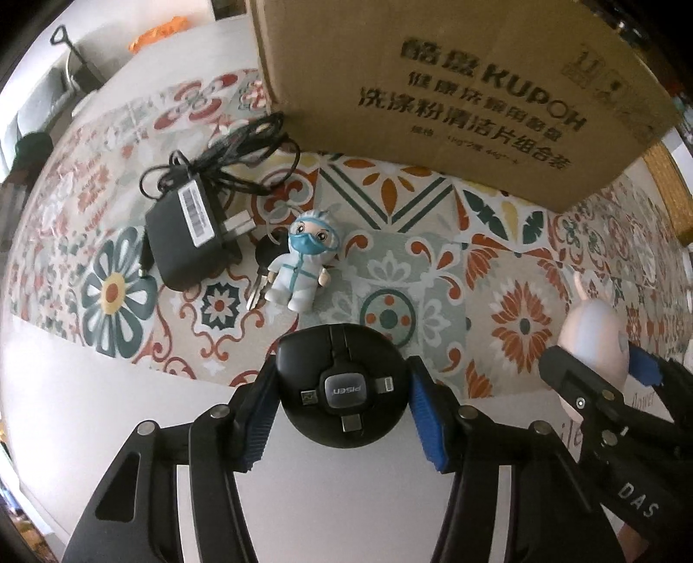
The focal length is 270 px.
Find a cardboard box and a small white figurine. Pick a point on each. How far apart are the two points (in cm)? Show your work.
Cardboard box: pixel (460, 102), depth ≈ 9.7 cm
Small white figurine: pixel (297, 274), depth ≈ 12.3 cm
Difference in the image plane ≈ 11.7 cm
Depth difference = 12.3 − 9.7 = 2.6 cm
Distance = √(difference in the image plane² + depth difference²) = √(11.7² + 2.6²) = 12.0 cm
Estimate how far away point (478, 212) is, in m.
0.157
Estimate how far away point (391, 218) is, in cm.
15.2
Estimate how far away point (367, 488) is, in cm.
11.6
